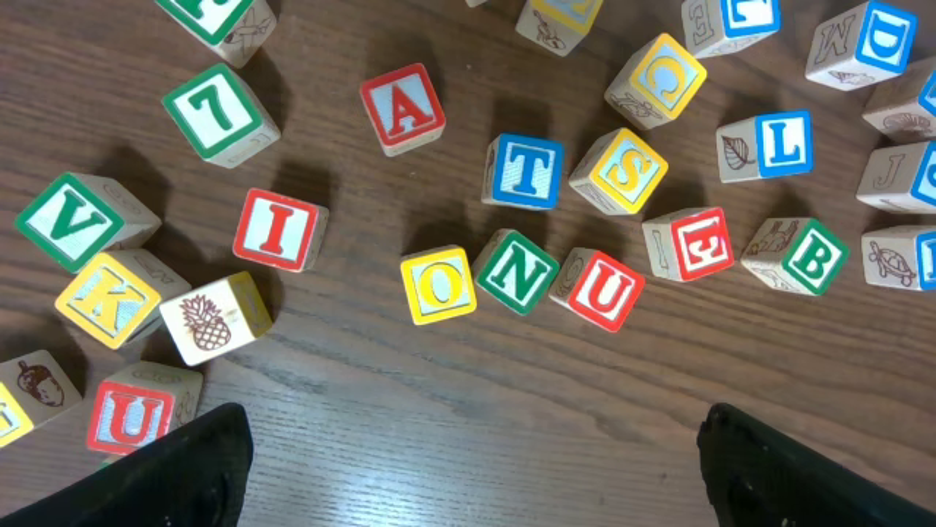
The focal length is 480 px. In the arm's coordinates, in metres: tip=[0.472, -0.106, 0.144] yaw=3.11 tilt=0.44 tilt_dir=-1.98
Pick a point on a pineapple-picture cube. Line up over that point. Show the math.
Pineapple-picture cube: at (215, 316)
Going straight down, the gripper lands at: (424, 325)
Offset right in the image: about -0.088 m
Offset up in the image: about 0.004 m
Image right, in the arm's axes = (cos(yaw), sin(yaw)) = (cos(3.11), sin(3.11)) = (-1.000, 0.032)
Image up, in the arm's axes = (-sin(yaw), cos(yaw)) = (-0.032, -1.000)
Move = offset right * image right + offset up * image up = -0.088 * (-1.000, 0.032) + 0.004 * (-0.032, -1.000) = (0.088, -0.007) m
Target = tip + move = (0.472, -0.106) + (0.088, -0.007) = (0.560, -0.113) m
Distance to move = sqrt(0.088^2 + (-0.007)^2) = 0.088 m
Lined up already (within 0.02 m)? 0.088 >= 0.02, so no
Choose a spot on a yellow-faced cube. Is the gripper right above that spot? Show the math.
Yellow-faced cube: at (436, 270)
Going straight down, the gripper lands at: (424, 325)
Offset right in the image: about 0.005 m
Offset up in the image: about 0.024 m
Image right, in the arm's axes = (cos(yaw), sin(yaw)) = (cos(3.11), sin(3.11)) = (-1.000, 0.032)
Image up, in the arm's axes = (-sin(yaw), cos(yaw)) = (-0.032, -1.000)
Move = offset right * image right + offset up * image up = 0.005 * (-1.000, 0.032) + 0.024 * (-0.032, -1.000) = (-0.006, -0.024) m
Target = tip + move = (0.472, -0.106) + (-0.006, -0.024) = (0.466, -0.130) m
Distance to move = sqrt((-0.006)^2 + (-0.024)^2) = 0.025 m
Lined up (within 0.02 m)? 0.025 >= 0.02, so no
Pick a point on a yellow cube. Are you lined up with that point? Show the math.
Yellow cube: at (616, 177)
Going straight down, the gripper lands at: (424, 325)
Offset right in the image: about 0.088 m
Offset up in the image: about 0.068 m
Image right, in the arm's axes = (cos(yaw), sin(yaw)) = (cos(3.11), sin(3.11)) = (-1.000, 0.032)
Image up, in the arm's axes = (-sin(yaw), cos(yaw)) = (-0.032, -1.000)
Move = offset right * image right + offset up * image up = 0.088 * (-1.000, 0.032) + 0.068 * (-0.032, -1.000) = (-0.090, -0.065) m
Target = tip + move = (0.472, -0.106) + (-0.090, -0.065) = (0.382, -0.171) m
Distance to move = sqrt((-0.090)^2 + (-0.065)^2) = 0.111 m
Lined up (within 0.02 m)? 0.111 >= 0.02, so no
